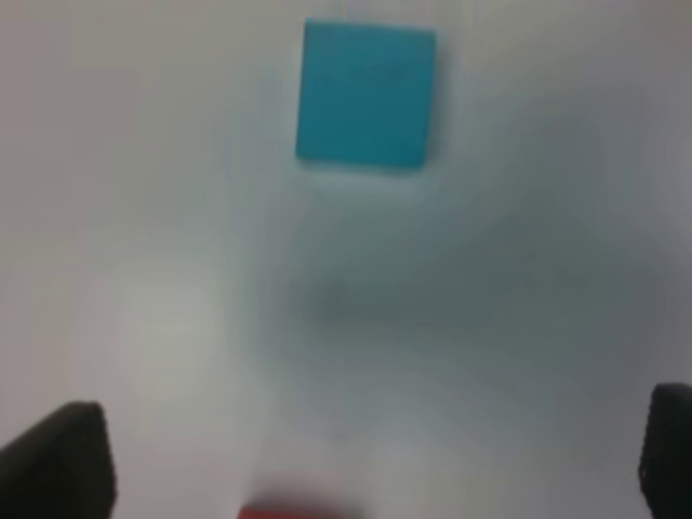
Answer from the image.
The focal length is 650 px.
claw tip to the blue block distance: 12.6 cm
